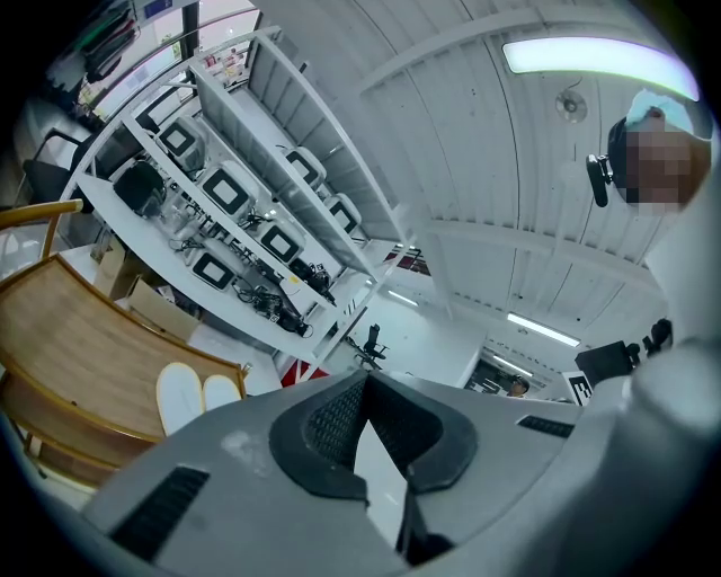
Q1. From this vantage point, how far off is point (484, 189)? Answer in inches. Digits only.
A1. 57.7

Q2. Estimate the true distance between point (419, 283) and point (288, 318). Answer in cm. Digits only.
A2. 379.7

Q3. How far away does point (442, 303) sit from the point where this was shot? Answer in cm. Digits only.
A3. 432.9

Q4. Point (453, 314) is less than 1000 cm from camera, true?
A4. Yes.

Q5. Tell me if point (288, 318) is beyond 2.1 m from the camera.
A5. No.

